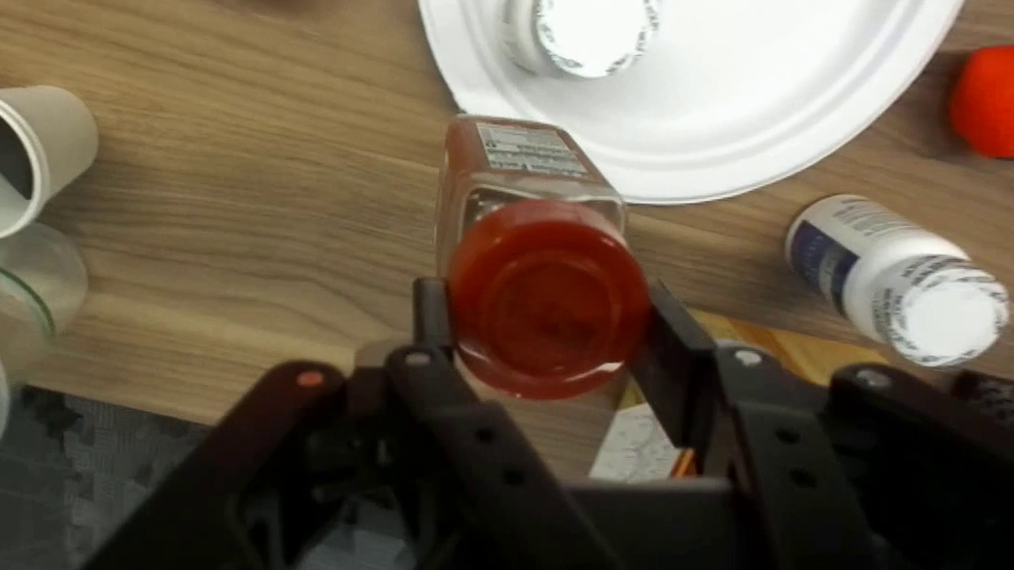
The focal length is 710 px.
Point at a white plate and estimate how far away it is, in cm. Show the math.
Location: (796, 11)
Edges: (427, 40), (943, 40)
Size in the image = 943 - 427 = 516 px
Real size: about 20.6 cm
Depth = focal length * real size / size in the image = 710 * 20.6 / 516 = 28.3 cm
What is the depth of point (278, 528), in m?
0.10
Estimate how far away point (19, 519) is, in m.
1.49
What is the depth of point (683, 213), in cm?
33.2
